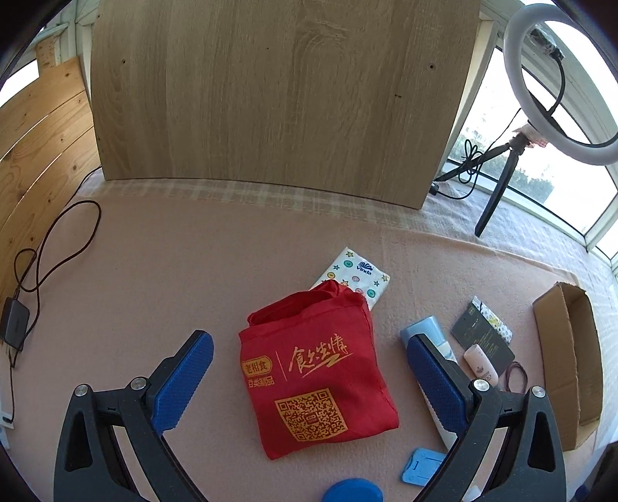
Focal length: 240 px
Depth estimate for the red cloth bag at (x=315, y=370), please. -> Around 13.5 centimetres.
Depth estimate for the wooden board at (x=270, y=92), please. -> Around 22.3 centimetres.
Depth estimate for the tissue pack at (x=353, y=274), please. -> Around 21.1 centimetres.
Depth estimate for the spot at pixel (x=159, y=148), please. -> Around 26.7 centimetres.
